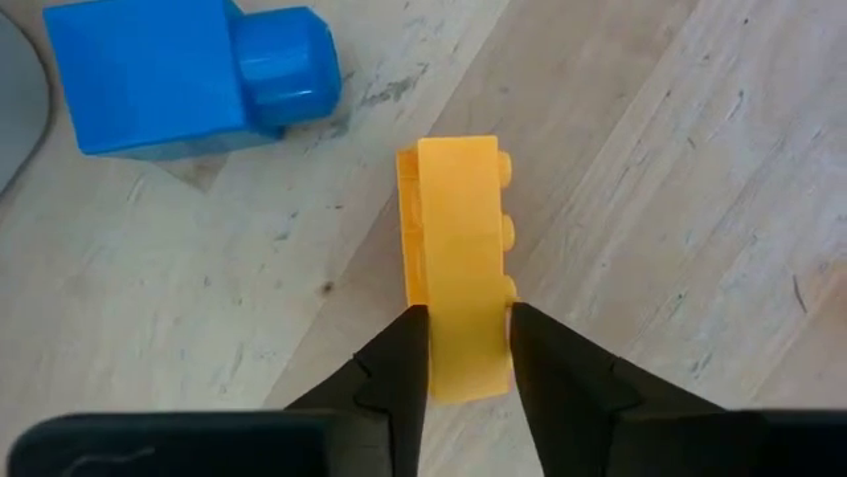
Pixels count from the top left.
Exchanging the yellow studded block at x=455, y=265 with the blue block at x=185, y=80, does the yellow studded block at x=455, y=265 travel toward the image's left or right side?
left
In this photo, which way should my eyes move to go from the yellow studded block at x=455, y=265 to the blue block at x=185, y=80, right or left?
left
